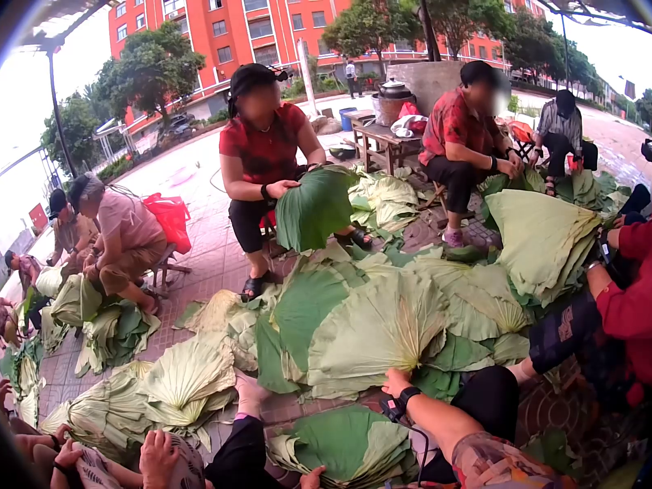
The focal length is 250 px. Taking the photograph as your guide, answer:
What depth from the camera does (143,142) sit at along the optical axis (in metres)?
5.603

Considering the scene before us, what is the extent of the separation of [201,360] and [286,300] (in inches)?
17.80

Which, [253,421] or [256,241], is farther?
[256,241]

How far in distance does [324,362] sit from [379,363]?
18.3cm

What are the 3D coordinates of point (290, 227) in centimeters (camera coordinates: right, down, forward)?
(-11.6, -5.6, 81.3)

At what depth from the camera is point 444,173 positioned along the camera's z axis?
103.2 cm

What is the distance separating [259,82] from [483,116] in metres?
1.042

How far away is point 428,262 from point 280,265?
76.2 centimetres

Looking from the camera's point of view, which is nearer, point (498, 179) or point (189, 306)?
point (498, 179)

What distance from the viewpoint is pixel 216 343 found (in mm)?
916

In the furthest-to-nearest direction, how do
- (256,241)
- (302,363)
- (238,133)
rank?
1. (256,241)
2. (238,133)
3. (302,363)

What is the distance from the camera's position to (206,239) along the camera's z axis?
67.18 inches

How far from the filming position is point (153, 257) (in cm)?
115.2

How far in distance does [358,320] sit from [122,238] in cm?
121.3

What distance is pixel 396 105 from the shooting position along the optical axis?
1.594 meters

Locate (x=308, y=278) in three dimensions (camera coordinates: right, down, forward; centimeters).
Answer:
(-7.5, 14.5, 107.2)

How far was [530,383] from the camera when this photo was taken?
1.736 feet

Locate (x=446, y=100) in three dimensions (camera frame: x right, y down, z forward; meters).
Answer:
(0.553, -0.678, 0.931)

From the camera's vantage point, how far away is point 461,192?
92.3 centimetres

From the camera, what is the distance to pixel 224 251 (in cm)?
155.6

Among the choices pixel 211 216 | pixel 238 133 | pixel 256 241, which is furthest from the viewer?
pixel 211 216

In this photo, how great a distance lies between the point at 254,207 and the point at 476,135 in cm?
106.4

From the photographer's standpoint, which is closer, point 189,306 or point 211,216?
point 189,306
